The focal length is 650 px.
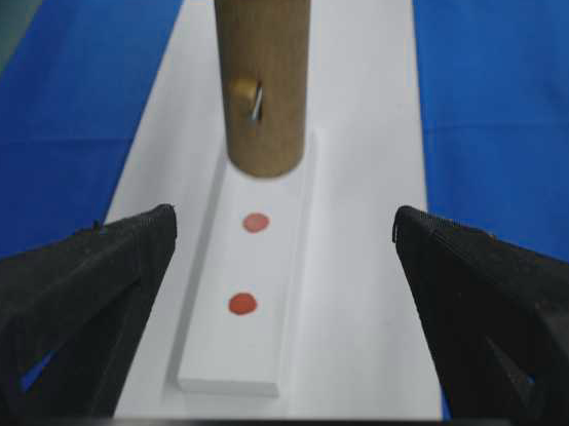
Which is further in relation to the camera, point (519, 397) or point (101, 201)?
point (101, 201)

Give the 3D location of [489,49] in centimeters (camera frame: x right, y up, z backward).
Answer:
(17.1, 13.6, -54.4)

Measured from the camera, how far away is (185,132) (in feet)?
1.671

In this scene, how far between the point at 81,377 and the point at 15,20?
0.586 meters

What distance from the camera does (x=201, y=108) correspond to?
52.8 centimetres

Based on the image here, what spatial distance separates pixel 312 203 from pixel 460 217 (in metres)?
0.098

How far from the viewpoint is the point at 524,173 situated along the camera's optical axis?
449 millimetres

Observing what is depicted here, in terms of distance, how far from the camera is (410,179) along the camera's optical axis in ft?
1.490

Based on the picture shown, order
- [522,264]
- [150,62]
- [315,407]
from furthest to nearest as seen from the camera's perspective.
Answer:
[150,62], [315,407], [522,264]

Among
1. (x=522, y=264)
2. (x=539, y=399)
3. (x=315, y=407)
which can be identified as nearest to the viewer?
(x=539, y=399)

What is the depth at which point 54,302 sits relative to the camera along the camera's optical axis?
0.329 ft

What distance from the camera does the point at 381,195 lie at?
44.6 centimetres

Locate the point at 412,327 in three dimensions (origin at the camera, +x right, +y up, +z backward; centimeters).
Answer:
(7.3, -6.6, -37.7)

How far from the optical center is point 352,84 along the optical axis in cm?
52.8

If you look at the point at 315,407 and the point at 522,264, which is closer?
the point at 522,264

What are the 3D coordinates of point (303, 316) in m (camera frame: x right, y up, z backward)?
(0.011, -0.061, -0.389)

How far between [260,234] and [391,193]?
3.91 inches

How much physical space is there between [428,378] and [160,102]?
1.033 feet

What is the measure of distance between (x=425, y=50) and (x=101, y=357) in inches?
18.82

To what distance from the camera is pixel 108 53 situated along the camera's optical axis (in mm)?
596

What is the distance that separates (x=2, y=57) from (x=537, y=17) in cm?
48.4

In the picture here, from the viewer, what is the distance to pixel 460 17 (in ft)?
1.895
